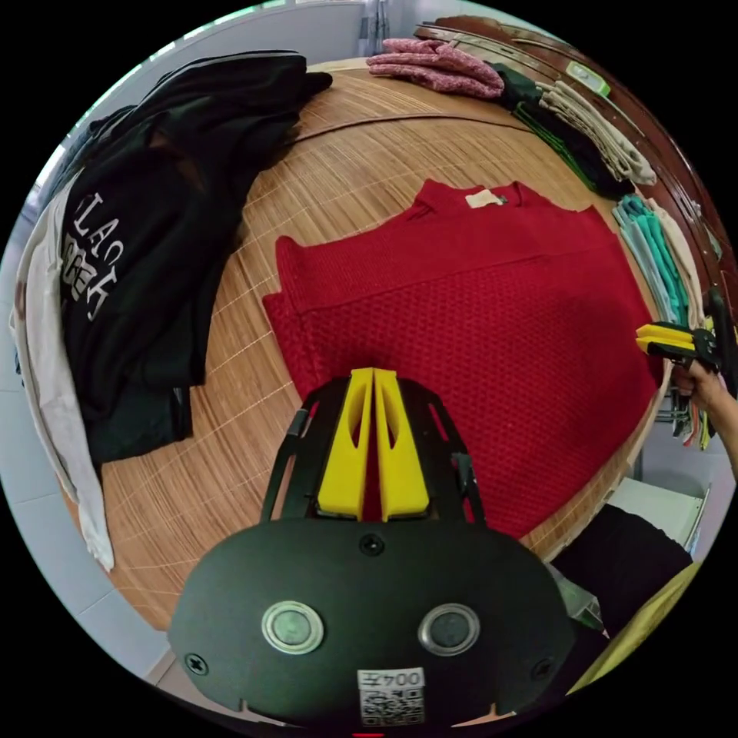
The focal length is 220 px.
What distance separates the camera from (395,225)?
0.611 feet

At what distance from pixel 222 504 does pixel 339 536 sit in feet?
0.71

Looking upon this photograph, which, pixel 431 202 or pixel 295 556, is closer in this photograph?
pixel 295 556

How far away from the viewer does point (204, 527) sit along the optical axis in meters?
0.17

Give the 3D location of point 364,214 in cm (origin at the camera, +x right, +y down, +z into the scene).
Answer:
(-0.7, -17.4, 19.5)

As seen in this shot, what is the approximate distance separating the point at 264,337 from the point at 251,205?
0.590 feet

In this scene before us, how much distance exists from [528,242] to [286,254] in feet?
0.81

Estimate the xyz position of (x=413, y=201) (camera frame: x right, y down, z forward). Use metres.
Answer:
(0.047, -0.192, 0.190)

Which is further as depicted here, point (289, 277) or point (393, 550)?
point (289, 277)

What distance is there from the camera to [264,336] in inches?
7.40

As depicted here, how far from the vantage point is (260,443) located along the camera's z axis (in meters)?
0.18

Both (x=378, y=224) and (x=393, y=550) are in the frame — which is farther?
(x=378, y=224)

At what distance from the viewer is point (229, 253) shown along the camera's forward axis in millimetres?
190

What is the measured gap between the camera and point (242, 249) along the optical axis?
191 mm

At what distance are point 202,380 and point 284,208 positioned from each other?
20.9 cm

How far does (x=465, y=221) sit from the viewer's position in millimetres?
180

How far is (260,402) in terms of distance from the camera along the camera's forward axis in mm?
184

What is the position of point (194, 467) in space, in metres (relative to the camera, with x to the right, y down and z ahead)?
(-0.190, 0.098, 0.176)

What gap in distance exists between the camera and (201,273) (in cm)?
16.6

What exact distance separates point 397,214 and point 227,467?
1.039 ft

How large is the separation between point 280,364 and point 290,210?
7.00 inches
